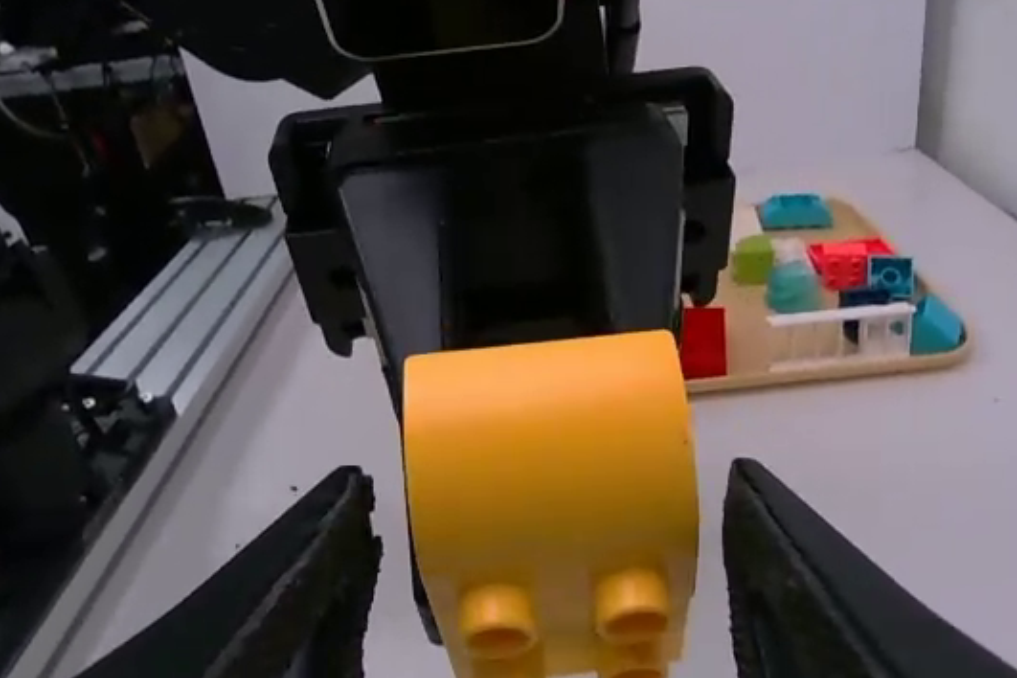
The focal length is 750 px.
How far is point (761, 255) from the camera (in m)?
0.60
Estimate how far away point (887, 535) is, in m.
0.38
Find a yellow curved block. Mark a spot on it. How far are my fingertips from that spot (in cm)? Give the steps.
Where the fingertips would meet: at (549, 504), depth ≈ 9.5 cm
Yellow curved block: at (548, 451), depth ≈ 8.1 cm
Ahead = object depth - fingertip depth = 8.1 - 9.5 = -1.4 cm
Right of the fingertips ≈ 0.0 cm
Down from the fingertips ≈ -1.1 cm
Distance = sqrt(ahead^2 + right^2 + down^2) = sqrt((-1.4)^2 + 0.0^2 + (-1.1)^2) = 1.8 cm
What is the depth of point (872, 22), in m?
0.77
